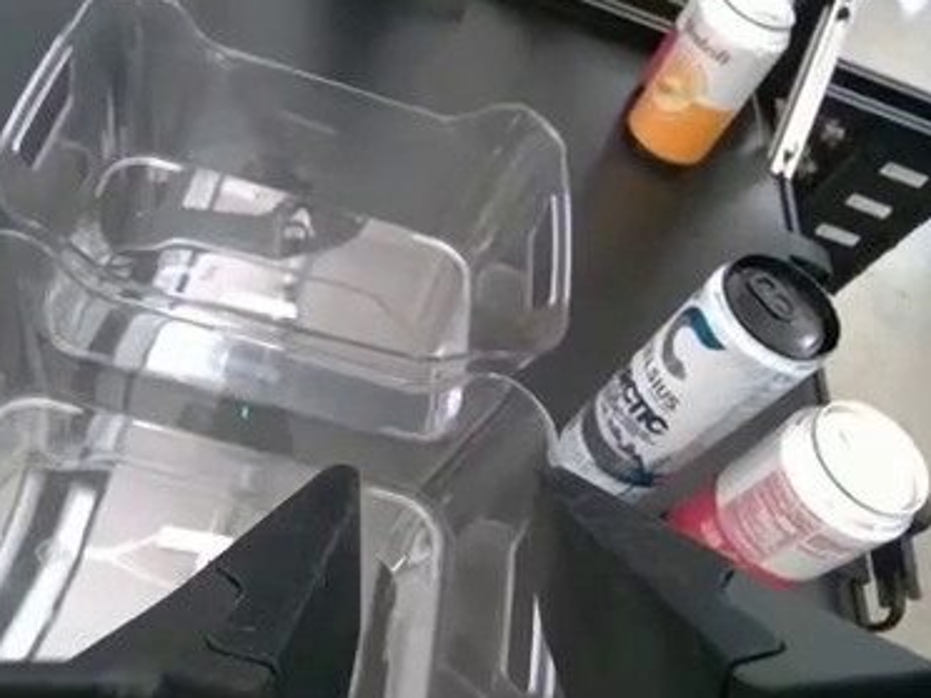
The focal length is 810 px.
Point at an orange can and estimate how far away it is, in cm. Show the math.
Location: (732, 43)
Edge pixels: (674, 42), (749, 97)
Size in pixels = sqrt((749 - 674)^2 + (97 - 42)^2) = 93 px
Actual size ≈ 6.6 cm
Depth = focal length * actual size / size in pixels = 810 * 6.6 / 93 = 57.5 cm
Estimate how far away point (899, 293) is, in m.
2.068
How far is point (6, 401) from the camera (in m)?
0.371
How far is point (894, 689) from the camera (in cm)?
4.4
